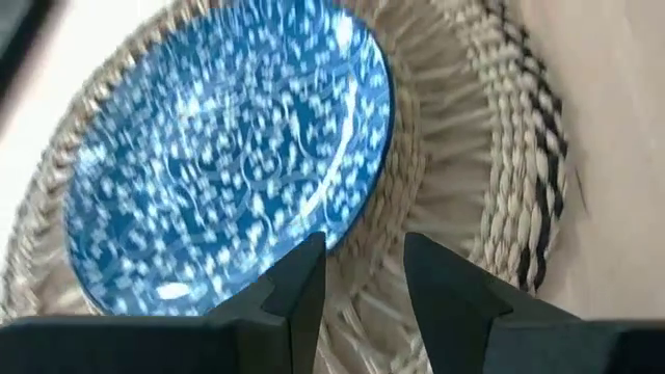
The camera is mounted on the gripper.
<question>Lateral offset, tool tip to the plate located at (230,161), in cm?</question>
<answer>left: 7.4 cm</answer>
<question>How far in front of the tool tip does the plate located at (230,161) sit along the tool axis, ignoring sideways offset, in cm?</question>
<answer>about 10.2 cm</answer>
